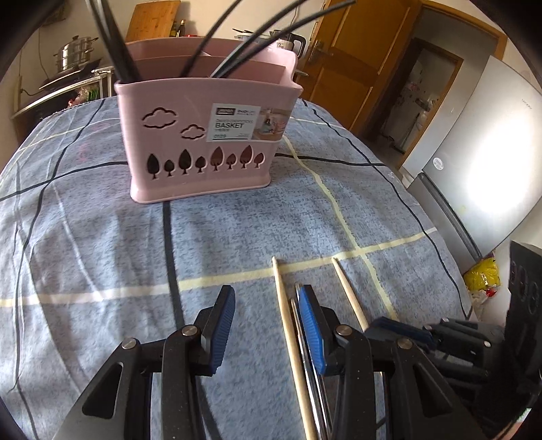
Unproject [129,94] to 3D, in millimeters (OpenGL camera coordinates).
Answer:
(-89, 92, -87)

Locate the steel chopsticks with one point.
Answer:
(306, 352)

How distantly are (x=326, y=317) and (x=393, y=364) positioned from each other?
3.9 cm

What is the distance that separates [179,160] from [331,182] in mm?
179

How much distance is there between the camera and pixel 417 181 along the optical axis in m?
0.758

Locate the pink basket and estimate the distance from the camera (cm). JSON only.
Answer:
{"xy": [203, 142], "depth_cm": 14.8}

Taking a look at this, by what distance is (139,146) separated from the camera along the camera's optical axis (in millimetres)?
125

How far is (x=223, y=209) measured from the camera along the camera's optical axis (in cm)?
18.0

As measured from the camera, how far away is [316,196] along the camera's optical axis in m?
0.221

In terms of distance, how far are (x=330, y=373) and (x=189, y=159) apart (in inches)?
6.81

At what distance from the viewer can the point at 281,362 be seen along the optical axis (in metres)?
0.119

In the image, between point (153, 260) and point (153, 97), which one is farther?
point (153, 260)

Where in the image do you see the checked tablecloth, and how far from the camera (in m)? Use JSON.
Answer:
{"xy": [101, 244], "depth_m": 0.126}

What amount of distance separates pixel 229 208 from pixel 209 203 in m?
0.019

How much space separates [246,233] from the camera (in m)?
0.172

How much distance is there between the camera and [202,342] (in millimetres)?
73

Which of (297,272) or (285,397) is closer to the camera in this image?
(285,397)

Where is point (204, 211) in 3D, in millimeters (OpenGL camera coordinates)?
(-55, 22, -173)

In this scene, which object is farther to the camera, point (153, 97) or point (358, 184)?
point (358, 184)

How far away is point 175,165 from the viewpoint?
155 millimetres
